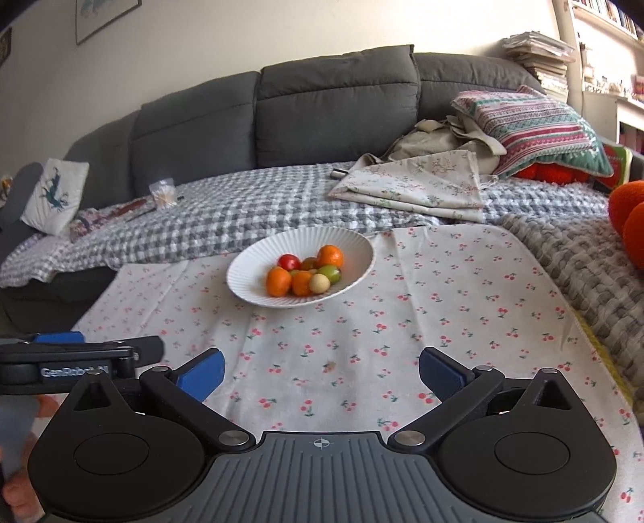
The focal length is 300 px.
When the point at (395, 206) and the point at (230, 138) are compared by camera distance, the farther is the point at (230, 138).
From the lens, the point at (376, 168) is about 27.8 in away.
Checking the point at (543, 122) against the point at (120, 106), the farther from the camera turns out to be the point at (120, 106).
